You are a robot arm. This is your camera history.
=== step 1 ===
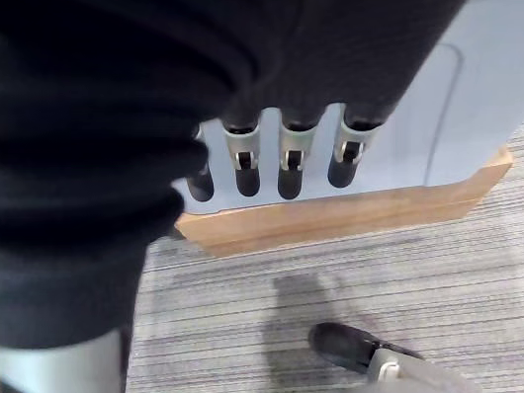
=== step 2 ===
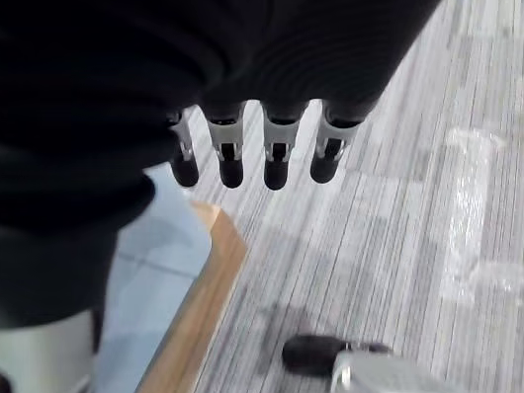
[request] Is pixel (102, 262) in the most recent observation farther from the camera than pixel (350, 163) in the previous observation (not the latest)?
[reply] nope
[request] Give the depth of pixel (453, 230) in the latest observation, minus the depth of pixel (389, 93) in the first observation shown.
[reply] 474 millimeters
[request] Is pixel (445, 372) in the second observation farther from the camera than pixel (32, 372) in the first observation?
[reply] yep
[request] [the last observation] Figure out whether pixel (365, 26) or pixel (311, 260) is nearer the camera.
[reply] pixel (365, 26)
